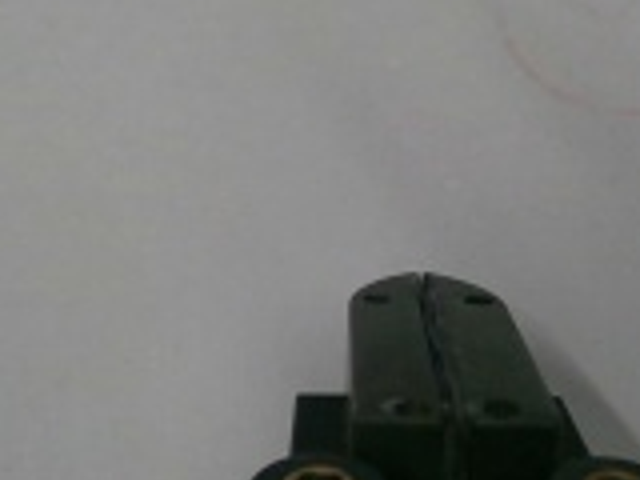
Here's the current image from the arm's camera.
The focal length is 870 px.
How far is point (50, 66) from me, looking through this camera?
~144 millimetres.
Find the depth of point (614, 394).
~108 millimetres.
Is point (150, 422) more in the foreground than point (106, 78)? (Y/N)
Y.
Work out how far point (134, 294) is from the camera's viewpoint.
~124 millimetres.
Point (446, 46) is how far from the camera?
~133 millimetres.
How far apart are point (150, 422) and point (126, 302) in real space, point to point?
~18 millimetres.
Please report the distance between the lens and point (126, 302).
~124 millimetres.
